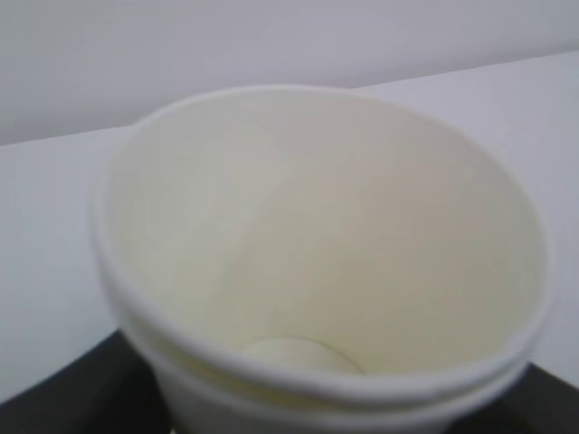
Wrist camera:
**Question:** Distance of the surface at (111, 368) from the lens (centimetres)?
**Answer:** 8cm

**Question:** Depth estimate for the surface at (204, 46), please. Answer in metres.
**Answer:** 0.29m

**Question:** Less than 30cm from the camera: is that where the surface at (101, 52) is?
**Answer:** yes

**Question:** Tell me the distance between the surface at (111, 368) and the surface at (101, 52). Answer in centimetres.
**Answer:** 23cm

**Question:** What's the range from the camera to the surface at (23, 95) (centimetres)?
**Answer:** 25cm

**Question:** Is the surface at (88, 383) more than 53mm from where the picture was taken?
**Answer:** yes

